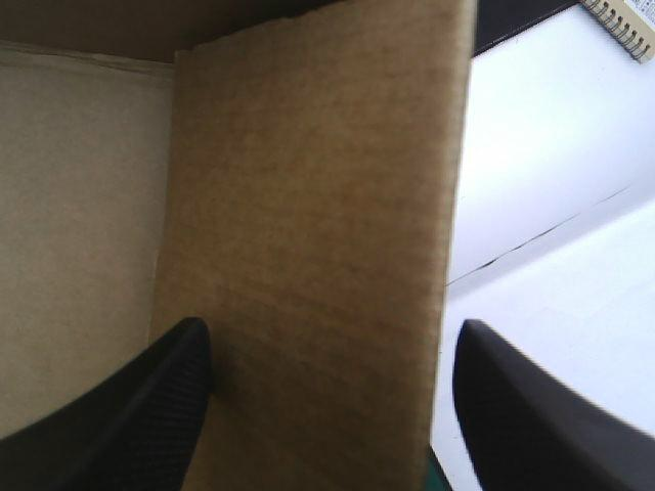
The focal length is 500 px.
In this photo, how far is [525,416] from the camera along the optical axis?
0.277 feet

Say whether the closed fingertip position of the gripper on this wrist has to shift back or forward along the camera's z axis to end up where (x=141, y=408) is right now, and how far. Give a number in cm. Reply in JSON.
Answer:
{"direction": "back", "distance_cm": 4.1}

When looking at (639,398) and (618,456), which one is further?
(639,398)

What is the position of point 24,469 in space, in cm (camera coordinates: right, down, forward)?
(-3.7, 3.0, 6.2)

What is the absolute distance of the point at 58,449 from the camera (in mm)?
68

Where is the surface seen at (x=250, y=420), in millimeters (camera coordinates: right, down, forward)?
(-18, 47, 120)

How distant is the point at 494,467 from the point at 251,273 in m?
0.07

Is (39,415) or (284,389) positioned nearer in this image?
(284,389)

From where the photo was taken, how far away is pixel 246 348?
0.403 ft

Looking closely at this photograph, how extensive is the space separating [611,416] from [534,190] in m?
0.18

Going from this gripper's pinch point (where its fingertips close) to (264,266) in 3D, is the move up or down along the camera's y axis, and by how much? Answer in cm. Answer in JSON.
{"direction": "up", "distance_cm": 2.2}

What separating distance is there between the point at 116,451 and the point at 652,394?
0.26m

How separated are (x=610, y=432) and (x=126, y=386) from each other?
77 millimetres

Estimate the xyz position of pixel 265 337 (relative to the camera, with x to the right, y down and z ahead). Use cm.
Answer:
(-1.4, 2.7, 11.7)

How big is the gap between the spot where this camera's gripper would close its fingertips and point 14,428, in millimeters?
122

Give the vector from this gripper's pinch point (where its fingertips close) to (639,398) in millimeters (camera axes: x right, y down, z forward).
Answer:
(148, 52, 122)

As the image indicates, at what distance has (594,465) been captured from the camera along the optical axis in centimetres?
6.5

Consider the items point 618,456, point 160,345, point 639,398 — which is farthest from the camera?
point 639,398

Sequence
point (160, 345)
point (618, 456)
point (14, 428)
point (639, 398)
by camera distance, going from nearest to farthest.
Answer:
point (618, 456) → point (160, 345) → point (14, 428) → point (639, 398)

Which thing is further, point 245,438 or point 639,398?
point 639,398

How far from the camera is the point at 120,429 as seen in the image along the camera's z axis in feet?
0.24

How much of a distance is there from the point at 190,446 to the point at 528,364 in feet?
0.23

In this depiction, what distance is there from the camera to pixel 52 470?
0.204 ft

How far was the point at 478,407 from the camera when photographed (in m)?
0.11

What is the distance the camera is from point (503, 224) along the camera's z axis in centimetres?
24.7

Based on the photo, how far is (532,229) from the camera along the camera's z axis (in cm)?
25.0

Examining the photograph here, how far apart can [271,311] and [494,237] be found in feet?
0.53
